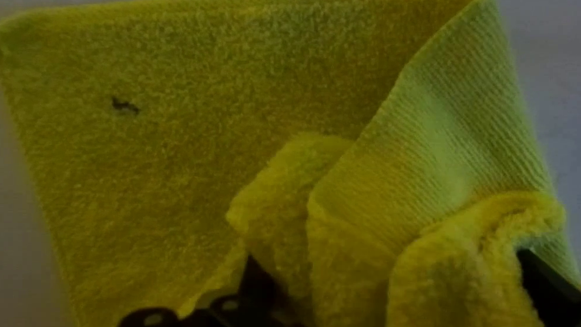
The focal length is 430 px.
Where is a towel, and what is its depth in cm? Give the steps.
Location: (287, 126)
Endpoints: (33, 179), (550, 179)
Span in the image = 550 − 33 = 517 px
True span ≈ 18.5 cm
Distance from the camera = focal length × true span ÷ span in the image = 430 × 18.5 ÷ 517 = 15.4 cm
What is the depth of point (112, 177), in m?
0.16
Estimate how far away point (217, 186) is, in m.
0.16
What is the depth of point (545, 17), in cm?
14.0
